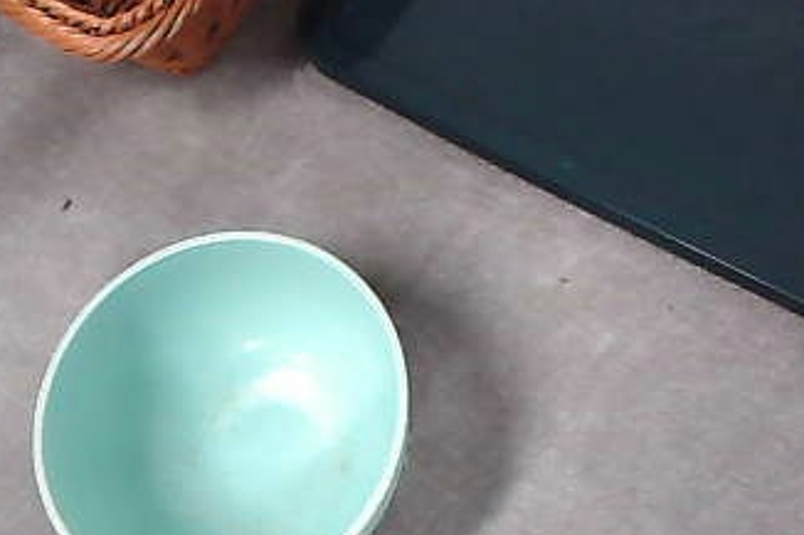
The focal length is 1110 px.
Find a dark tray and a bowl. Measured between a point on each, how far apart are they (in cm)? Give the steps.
Dark tray: at (743, 35), depth: about 37.3 cm
Bowl: at (223, 398), depth: about 39.1 cm
Difference in the image plane: about 21.2 cm
Depth difference = 39.1 - 37.3 = 1.8 cm
Total distance = sqrt(difference in the image plane^2 + depth difference^2) = sqrt(21.2^2 + 1.8^2) = 21.3 cm
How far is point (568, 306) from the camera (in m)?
0.366
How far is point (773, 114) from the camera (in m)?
0.361
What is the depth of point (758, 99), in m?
0.364
